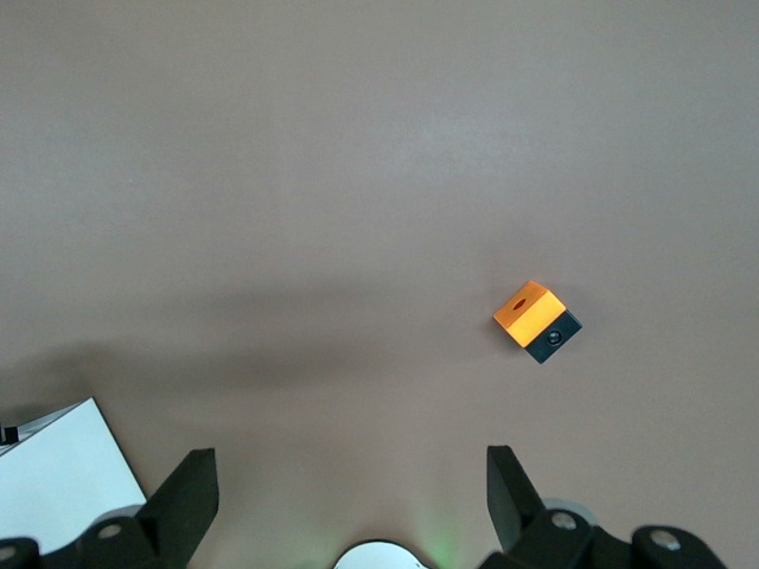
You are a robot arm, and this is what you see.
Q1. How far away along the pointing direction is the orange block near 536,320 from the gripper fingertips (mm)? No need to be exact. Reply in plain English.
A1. Estimated 395 millimetres.

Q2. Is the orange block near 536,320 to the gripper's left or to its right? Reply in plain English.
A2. Confirmed: right.

